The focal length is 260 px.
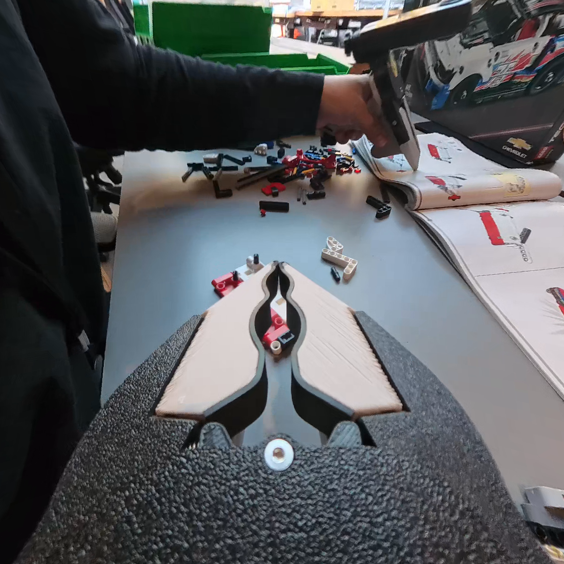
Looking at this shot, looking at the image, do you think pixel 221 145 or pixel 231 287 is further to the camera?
pixel 221 145

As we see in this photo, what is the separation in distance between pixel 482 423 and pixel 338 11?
11.530 feet

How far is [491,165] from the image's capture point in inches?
16.48

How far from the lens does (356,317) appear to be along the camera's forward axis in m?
0.095

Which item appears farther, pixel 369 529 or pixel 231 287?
pixel 231 287

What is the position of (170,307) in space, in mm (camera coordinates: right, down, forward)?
(-100, 23, 228)

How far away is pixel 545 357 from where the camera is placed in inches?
7.63

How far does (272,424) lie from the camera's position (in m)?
0.162

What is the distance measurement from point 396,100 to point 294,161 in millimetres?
158

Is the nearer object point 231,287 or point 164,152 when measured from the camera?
point 231,287

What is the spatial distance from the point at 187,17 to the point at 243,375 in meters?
0.781

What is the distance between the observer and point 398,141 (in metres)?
0.363

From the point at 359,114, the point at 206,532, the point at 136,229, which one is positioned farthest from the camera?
the point at 359,114

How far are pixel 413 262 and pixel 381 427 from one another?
0.245 m

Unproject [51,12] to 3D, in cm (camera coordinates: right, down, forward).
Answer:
(-20.8, -24.2, 23.8)

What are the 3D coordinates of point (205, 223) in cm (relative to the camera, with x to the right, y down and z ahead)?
(-9.5, -7.1, 31.8)

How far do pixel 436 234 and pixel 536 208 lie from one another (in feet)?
0.476

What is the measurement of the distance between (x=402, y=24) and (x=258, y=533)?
1.422 feet

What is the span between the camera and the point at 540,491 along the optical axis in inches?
5.05

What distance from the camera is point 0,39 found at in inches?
6.45

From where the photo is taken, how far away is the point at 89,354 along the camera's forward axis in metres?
0.195

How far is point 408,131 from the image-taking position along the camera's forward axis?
354 mm

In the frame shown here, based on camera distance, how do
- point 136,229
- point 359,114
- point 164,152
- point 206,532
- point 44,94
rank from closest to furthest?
point 206,532 < point 44,94 < point 136,229 < point 359,114 < point 164,152
